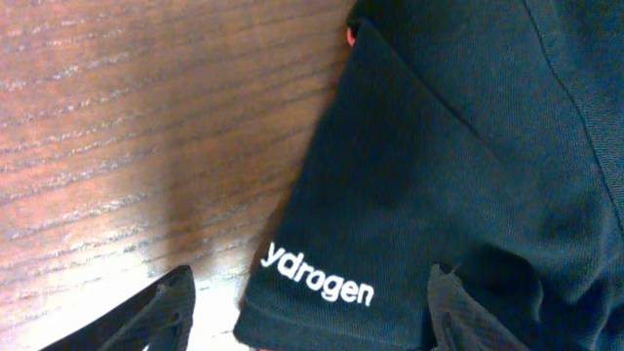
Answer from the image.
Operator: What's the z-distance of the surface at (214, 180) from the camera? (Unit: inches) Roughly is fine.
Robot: 4 in
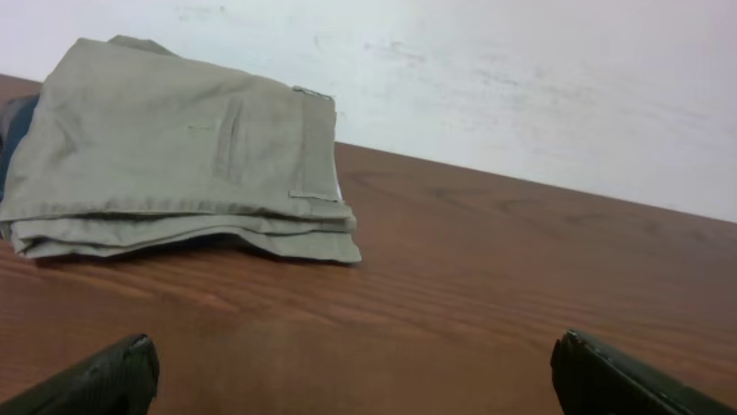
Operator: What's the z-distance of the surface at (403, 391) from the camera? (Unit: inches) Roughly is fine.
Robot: 11 in
